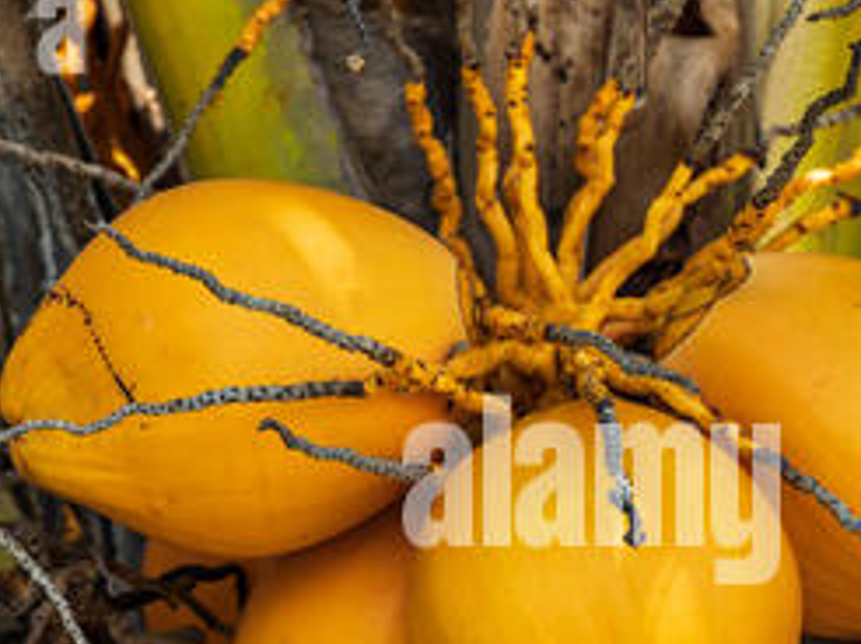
Judge whether the yellow coconut at [225, 348] lies more than 6 ft away from the camera.
A. No
B. Yes
A.
What's the distance from my viewpoint to pixel [134, 295]?
A. 2 ft
B. 4 ft
C. 3 ft
D. 1 ft
B.
Out of pixel [358, 82] and pixel [442, 642], which is closer in?
A. pixel [358, 82]
B. pixel [442, 642]
B.
Distance of pixel [162, 225] from the lens?
A. 9 ft
B. 4 ft
B.
